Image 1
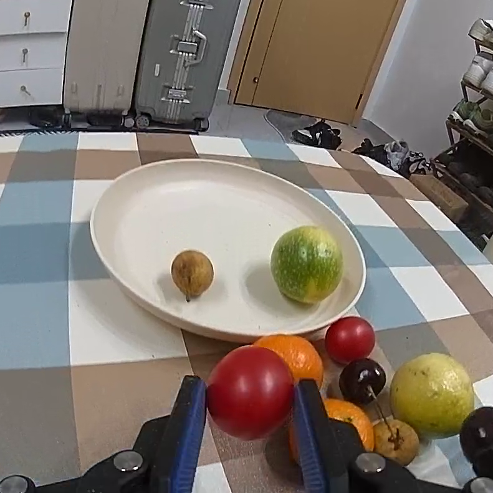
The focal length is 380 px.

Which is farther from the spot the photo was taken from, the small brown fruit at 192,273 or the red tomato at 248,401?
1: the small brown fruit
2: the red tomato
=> 1
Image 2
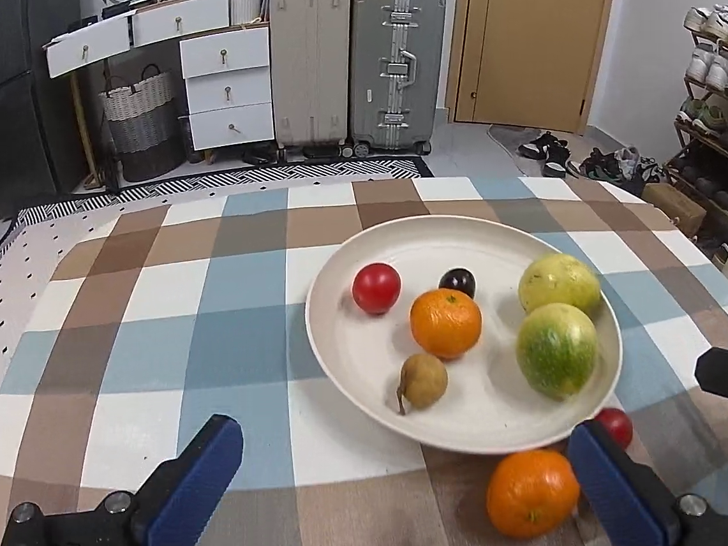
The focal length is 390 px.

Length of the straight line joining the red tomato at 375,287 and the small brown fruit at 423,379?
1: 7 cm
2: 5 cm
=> 1
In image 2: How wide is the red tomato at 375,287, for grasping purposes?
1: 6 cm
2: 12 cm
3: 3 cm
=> 3
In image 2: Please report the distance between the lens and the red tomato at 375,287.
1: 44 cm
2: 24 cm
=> 2
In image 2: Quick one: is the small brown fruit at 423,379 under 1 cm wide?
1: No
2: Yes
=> 1
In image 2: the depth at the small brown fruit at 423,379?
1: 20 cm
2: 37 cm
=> 1
